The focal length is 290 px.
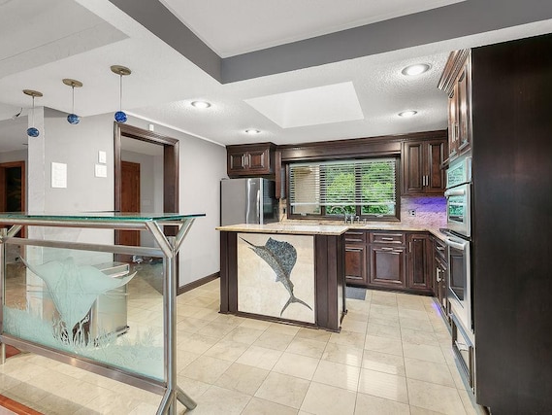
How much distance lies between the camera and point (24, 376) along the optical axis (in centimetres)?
202

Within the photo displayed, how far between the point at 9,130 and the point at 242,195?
3572 millimetres

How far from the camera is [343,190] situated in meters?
4.89

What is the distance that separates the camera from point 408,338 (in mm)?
2693

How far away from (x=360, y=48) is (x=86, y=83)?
1960mm

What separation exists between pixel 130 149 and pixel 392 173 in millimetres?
4869

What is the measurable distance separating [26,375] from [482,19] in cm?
365

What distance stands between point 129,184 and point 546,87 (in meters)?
6.40

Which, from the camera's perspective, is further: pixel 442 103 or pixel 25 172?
pixel 25 172

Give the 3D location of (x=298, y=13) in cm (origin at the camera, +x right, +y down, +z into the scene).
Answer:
(13, -113, 166)

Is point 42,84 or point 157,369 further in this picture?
point 42,84

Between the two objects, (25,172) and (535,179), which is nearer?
(535,179)

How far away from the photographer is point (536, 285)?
1589mm

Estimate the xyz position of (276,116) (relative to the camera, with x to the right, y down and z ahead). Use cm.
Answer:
(1, -113, 355)

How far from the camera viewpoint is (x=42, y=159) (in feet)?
8.10

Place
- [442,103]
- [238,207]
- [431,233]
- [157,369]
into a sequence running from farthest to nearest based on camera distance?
[238,207]
[431,233]
[442,103]
[157,369]

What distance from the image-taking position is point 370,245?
4.21 m

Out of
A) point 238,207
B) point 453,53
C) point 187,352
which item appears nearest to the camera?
point 453,53

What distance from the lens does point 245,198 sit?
4693 mm

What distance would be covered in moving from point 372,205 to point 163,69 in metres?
3.81

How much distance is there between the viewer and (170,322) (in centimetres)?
150

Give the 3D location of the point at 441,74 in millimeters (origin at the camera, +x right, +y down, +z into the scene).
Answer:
(1311, -1052, 2297)

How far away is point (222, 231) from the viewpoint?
3330mm
